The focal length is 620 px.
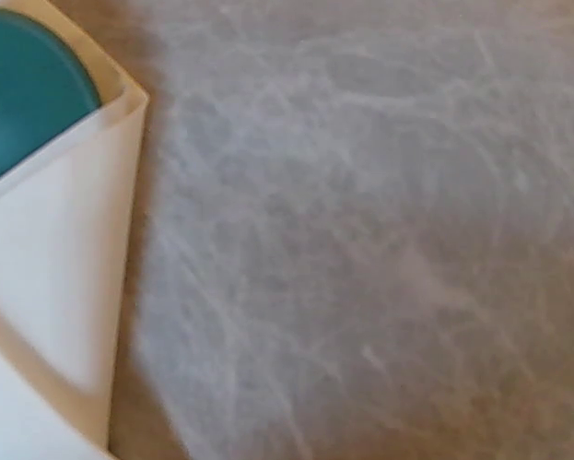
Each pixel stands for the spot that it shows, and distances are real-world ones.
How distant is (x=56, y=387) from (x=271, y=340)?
0.03 m

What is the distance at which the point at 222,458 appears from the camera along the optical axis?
3.29 inches

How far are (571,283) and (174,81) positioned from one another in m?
0.06

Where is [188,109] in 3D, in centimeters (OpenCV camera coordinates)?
(-1.4, -1.8, 8.9)

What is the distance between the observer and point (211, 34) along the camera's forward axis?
0.09 meters

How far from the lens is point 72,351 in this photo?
8.3cm

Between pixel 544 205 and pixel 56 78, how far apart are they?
69 millimetres

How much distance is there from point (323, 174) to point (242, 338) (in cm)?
2.5

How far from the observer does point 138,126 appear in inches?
3.47

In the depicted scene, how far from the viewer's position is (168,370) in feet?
0.28

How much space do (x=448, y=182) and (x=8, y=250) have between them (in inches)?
2.43

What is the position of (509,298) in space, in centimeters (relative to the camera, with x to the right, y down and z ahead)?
(3.0, 0.8, 7.8)

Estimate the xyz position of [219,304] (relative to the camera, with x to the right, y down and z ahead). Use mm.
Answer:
(-9, 10, 85)

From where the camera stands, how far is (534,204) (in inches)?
3.10

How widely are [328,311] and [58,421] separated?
0.136 ft

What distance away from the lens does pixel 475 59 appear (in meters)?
0.08

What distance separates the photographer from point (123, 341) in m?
0.09

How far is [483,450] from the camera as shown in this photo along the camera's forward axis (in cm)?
7.7
